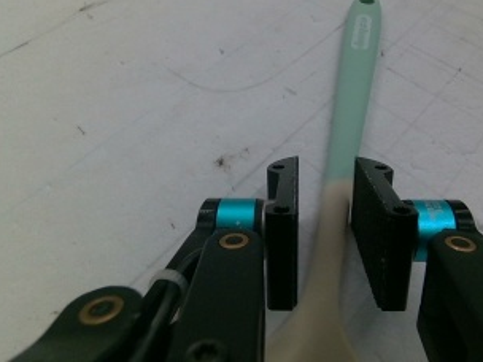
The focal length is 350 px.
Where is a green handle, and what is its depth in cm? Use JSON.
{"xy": [363, 24], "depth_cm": 15.4}
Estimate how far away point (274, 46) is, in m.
0.155
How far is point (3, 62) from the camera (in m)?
0.149
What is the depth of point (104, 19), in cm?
16.4
